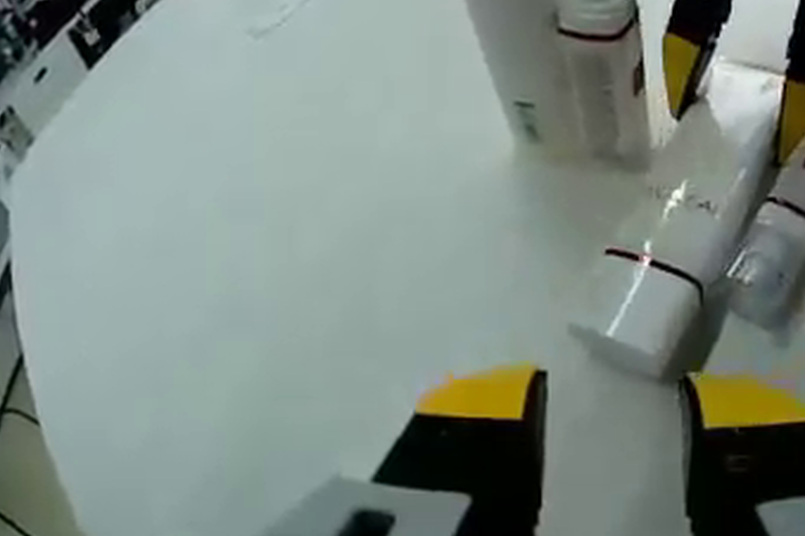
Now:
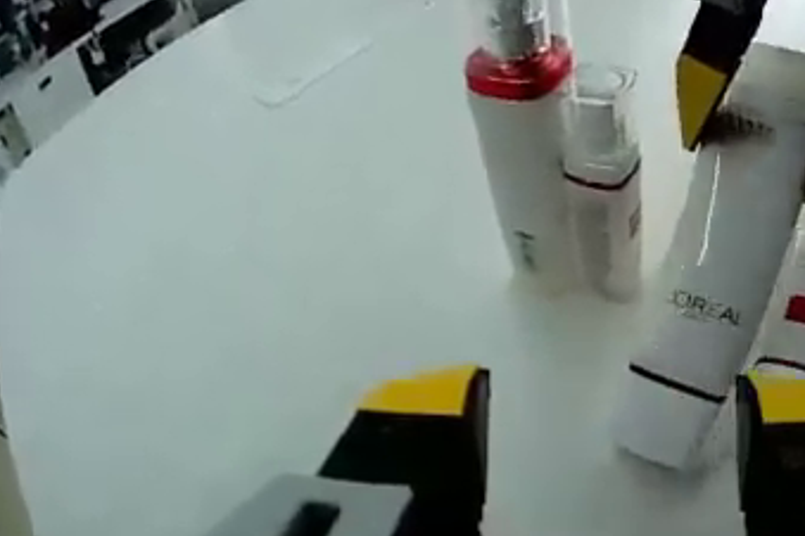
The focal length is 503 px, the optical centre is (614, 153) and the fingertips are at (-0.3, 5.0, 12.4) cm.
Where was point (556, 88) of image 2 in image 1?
out of view
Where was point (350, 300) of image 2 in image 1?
[354, 204]
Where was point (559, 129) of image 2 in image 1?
out of view
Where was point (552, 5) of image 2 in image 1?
out of view
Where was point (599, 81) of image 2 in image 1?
out of view
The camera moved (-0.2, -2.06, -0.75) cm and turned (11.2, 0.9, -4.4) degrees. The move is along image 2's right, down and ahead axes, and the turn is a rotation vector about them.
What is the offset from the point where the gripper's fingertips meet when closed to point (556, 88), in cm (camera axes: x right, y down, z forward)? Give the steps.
Match in image 1: out of view, so can't triangulate
Depth by eye ≈ 19.1 cm
Right of the camera = (x - centre x) * depth / focal length = (556 - 614) * 19.1 / 503 = -2.2 cm
Down from the camera = (y - centre y) * depth / focal length = (88 - 153) * 19.1 / 503 = -2.5 cm
From the fingertips = (right, down, depth) - fingertips = (-2.2, -2.5, 19.1) - (-0.3, 5.0, 12.4) = (-1.9, -7.5, 6.7) cm
Would closing now pinch that exact spot? no
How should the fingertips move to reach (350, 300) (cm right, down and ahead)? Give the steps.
Match in image 1: (354, 204)
Lens distortion: too large to triangulate
Depth by eye ≈ 25.4 cm
Right of the camera ≈ -15.3 cm
Down from the camera ≈ 8.5 cm
From the fingertips = (right, down, depth) - fingertips = (-15.3, 8.5, 25.4) - (-0.3, 5.0, 12.4) = (-15.0, 3.5, 13.0) cm
Would closing now pinch that exact spot? no
